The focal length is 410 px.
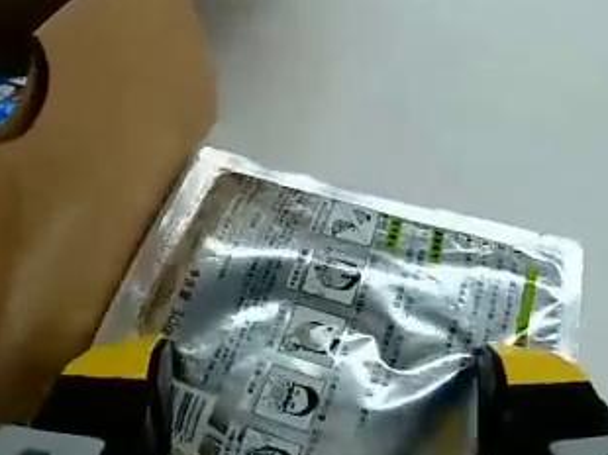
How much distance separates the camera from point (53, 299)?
0.376 feet

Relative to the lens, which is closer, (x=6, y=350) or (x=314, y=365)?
(x=6, y=350)

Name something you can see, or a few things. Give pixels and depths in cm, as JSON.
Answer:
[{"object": "silver pouch", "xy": [357, 342], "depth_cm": 13.4}, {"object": "opened shoe box", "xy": [44, 214], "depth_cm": 10.3}, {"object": "white table", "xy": [573, 18], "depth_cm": 22.6}]

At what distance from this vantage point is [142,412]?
3.07 inches

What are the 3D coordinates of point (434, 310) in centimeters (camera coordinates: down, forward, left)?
(3.0, 13.7, -4.5)

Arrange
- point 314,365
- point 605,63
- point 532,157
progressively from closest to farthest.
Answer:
1. point 314,365
2. point 532,157
3. point 605,63

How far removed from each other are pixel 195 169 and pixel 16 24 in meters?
0.137

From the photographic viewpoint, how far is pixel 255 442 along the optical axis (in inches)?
4.67

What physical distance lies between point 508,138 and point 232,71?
0.473 feet

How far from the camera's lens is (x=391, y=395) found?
0.407 feet

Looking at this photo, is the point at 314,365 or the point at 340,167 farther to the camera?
the point at 340,167

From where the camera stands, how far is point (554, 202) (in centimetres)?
15.4

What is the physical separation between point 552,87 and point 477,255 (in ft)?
0.394

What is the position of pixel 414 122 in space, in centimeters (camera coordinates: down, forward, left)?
(-4.7, 18.0, -5.1)

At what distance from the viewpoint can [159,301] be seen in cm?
14.4

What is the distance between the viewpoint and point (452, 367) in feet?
0.414

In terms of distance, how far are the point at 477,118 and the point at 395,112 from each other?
0.133 feet

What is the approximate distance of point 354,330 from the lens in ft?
0.446
